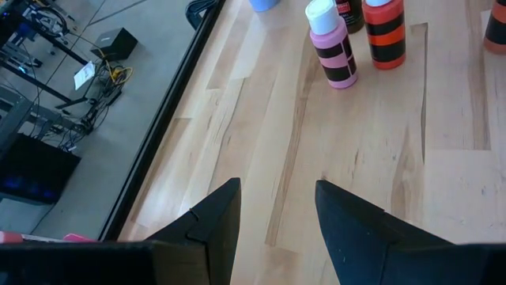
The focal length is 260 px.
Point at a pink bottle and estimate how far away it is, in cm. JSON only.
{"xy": [327, 24], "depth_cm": 22.7}
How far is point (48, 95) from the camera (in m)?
2.984
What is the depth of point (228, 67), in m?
0.419
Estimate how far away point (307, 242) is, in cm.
23.3
